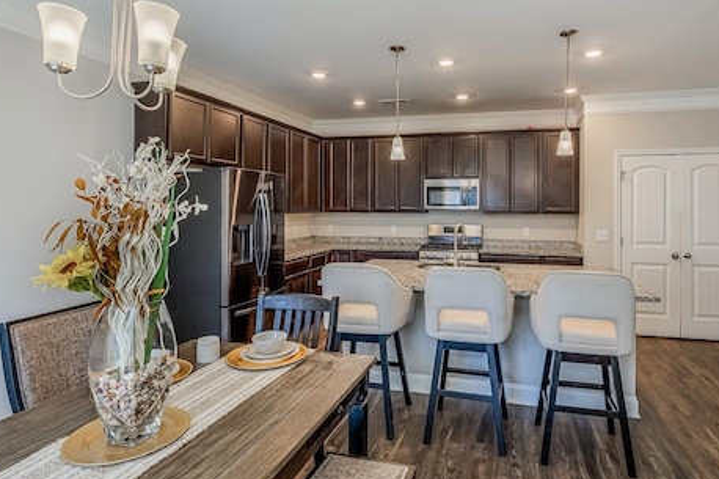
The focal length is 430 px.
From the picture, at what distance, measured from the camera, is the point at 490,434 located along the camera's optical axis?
2.66 metres

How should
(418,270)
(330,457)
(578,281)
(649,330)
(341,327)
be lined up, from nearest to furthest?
(330,457), (578,281), (341,327), (418,270), (649,330)

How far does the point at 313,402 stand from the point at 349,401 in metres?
0.20

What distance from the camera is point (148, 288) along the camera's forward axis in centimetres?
130

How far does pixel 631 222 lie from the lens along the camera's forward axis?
4201 mm

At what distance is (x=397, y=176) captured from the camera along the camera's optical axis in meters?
5.27

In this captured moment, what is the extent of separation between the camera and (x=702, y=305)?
160 inches

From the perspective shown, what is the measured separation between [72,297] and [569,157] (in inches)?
184

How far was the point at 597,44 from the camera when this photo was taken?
109 inches

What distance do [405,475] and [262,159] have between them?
349 cm

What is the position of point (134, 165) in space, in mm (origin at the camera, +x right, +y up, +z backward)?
(-585, 200, -1183)

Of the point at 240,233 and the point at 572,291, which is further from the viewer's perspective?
the point at 240,233

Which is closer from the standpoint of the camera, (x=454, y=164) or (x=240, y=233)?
(x=240, y=233)

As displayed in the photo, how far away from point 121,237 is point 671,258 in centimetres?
482

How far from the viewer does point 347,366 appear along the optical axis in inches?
69.7

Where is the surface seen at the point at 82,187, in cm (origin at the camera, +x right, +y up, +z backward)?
(-75, 15, -125)

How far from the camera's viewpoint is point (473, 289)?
8.04 feet

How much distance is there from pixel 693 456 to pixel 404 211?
11.9 ft

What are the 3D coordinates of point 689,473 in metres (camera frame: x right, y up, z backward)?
(1.75, -1.23, -2.18)

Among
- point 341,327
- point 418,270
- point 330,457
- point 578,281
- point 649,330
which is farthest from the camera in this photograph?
point 649,330

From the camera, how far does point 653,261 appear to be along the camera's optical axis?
4.16 m

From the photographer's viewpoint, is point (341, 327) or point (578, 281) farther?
point (341, 327)

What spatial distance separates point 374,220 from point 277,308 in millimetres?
3761
